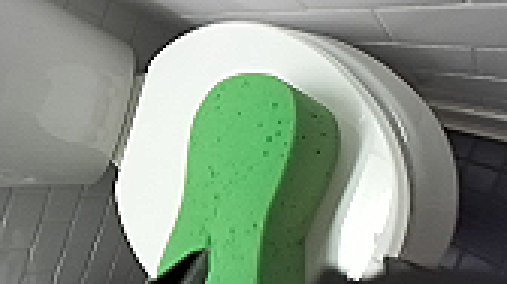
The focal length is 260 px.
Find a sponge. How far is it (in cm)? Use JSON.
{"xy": [258, 173], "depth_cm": 18.0}
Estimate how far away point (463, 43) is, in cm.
26.6
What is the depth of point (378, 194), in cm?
18.5
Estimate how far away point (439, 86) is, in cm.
38.4
